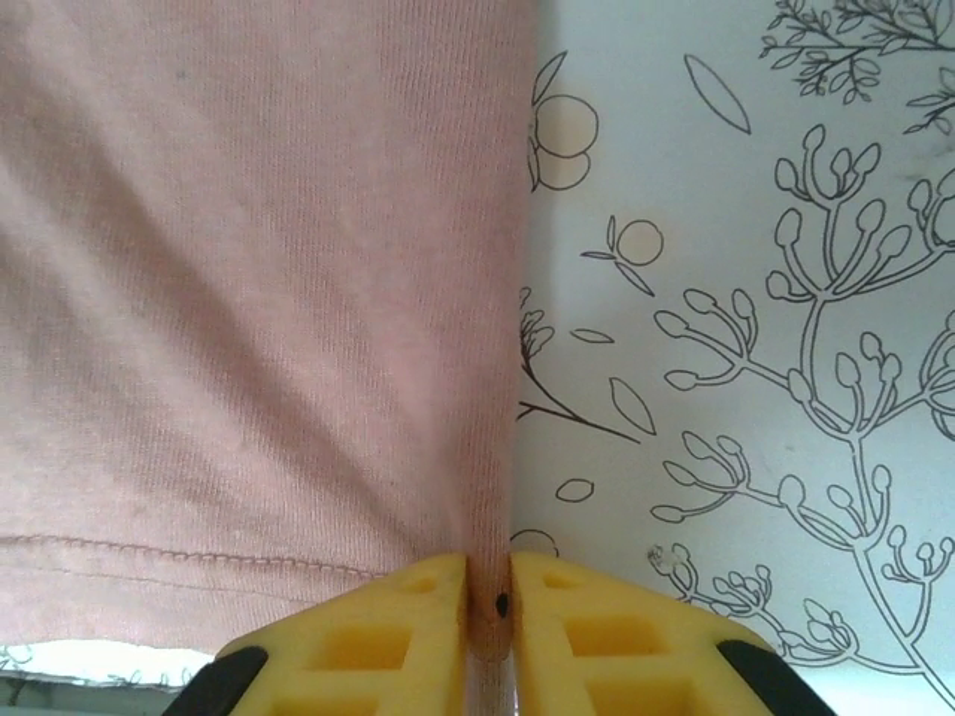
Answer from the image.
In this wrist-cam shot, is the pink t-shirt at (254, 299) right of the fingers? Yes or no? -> No.
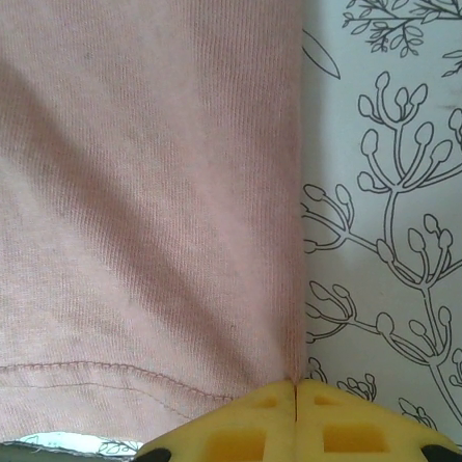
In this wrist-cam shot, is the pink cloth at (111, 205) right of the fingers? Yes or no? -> No.
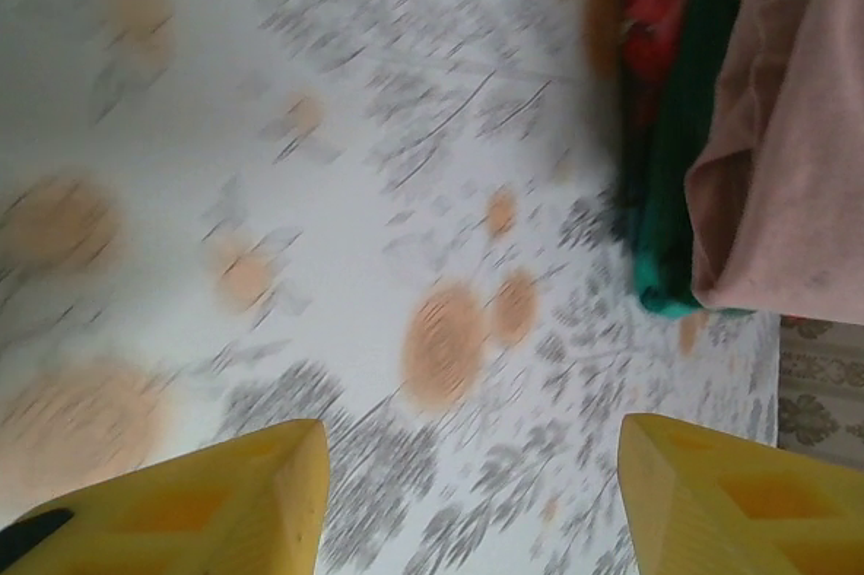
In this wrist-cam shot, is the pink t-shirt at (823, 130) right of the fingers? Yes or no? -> Yes.
